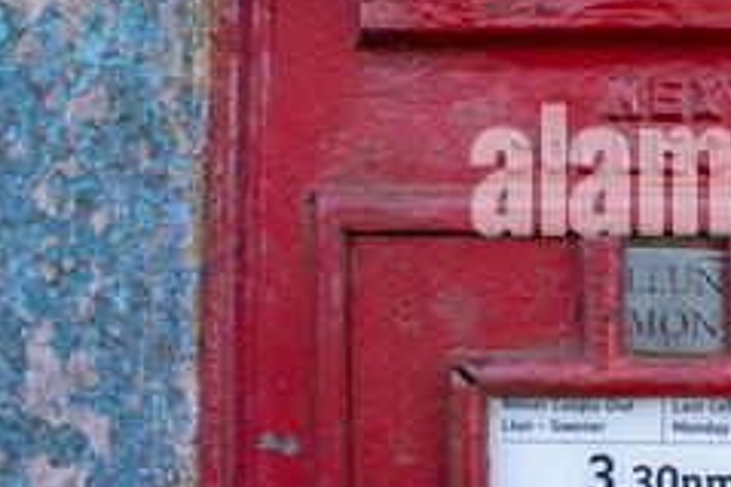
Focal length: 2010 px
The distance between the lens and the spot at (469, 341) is 57.0 cm.
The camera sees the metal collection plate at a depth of 56.1 cm.
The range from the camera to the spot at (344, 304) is 56.7 cm.
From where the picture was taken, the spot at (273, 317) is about 57.8 cm away.
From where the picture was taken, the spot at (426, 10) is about 55.9 cm away.
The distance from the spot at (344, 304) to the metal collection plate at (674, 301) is 9.3 cm.
